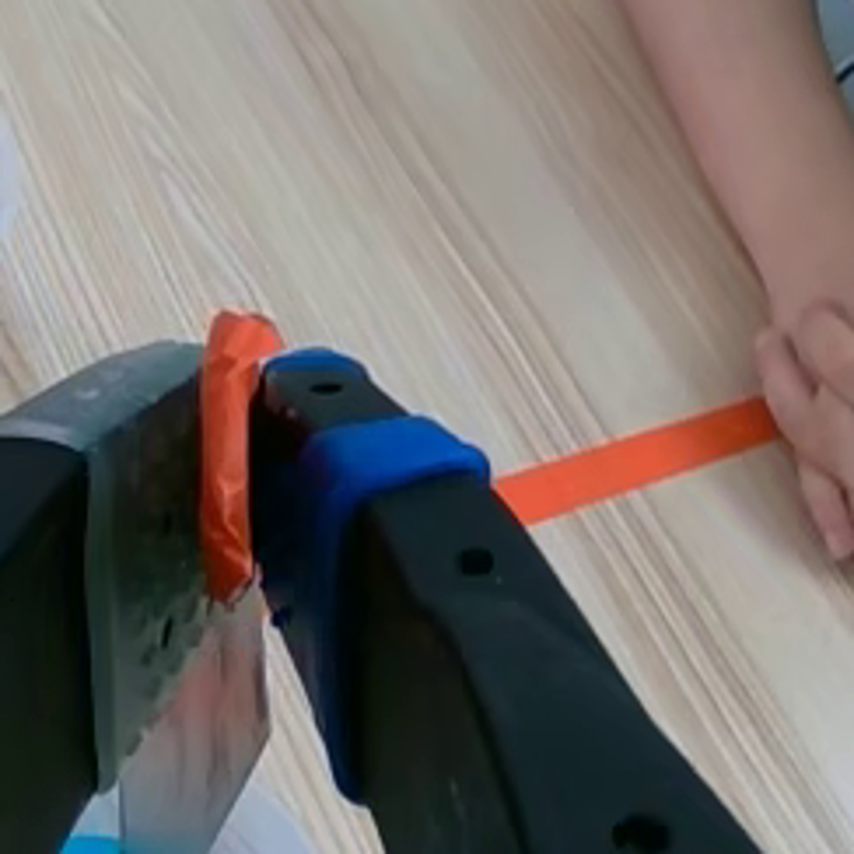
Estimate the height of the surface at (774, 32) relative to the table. Its height is 5.5 cm.
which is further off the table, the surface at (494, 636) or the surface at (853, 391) It's the surface at (494, 636).
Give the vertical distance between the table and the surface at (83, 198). Its height is 0.0 cm.
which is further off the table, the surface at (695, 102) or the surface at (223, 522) It's the surface at (223, 522).
